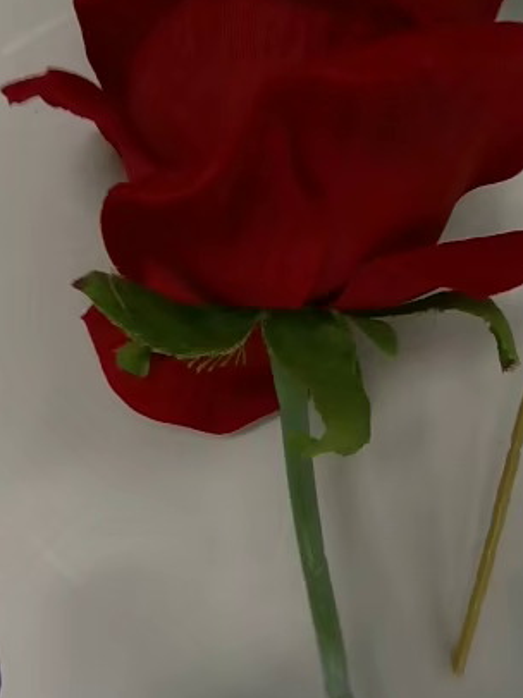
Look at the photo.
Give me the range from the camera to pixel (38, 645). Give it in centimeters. The distance from the camera to pixel (38, 645) is 15.7 centimetres.
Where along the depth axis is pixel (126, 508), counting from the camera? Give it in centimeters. Pixel (126, 508) lies at roughly 15.4 centimetres from the camera.
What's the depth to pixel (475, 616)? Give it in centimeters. The camera depth at pixel (475, 616) is 16.4 centimetres.
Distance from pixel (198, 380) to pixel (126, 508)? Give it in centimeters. Going straight from pixel (126, 508) to pixel (198, 380) covers 3.3 centimetres.
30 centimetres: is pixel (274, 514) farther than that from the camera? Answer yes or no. No
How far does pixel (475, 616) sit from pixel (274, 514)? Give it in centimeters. A string stretched from pixel (274, 514) to pixel (475, 616) would measure 5.5 centimetres.
